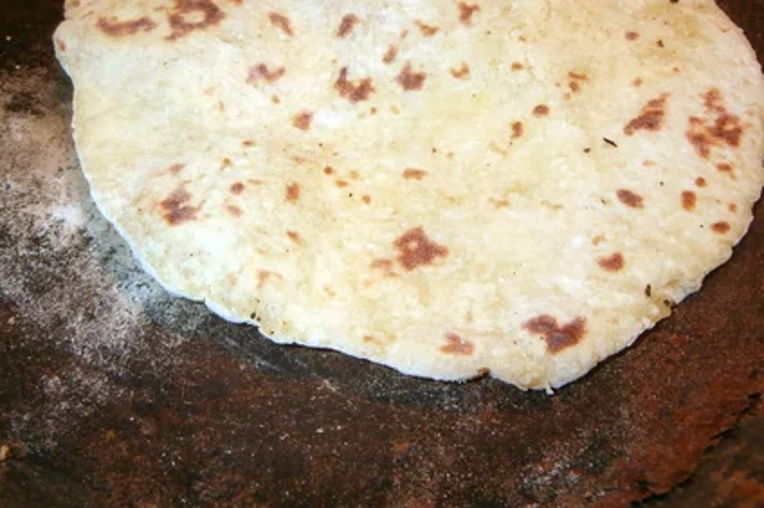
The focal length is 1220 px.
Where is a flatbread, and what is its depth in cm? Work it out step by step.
Pixel: (417, 125)
Opposite edges: (60, 60), (763, 179)
Apparent span = sqrt((763 - 60)^2 + (179 - 60)^2) = 713 px
Actual span: about 19.0 cm
Distance = focal length * actual span / apparent span = 1220 * 19.0 / 713 = 32.5 cm
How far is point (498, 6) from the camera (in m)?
0.34
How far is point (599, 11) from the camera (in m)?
0.34
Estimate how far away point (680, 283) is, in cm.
29.8
